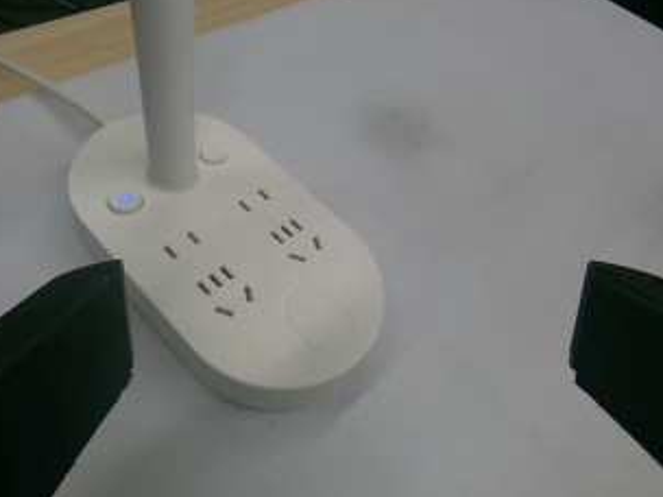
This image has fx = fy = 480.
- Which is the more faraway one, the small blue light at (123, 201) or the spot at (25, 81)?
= spot at (25, 81)
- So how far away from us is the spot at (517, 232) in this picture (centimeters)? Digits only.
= 30.8
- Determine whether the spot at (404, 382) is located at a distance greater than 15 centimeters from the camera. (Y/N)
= Y.
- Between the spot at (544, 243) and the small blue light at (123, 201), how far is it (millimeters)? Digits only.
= 251
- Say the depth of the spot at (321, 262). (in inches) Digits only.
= 8.8
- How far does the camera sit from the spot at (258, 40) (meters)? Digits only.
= 0.363
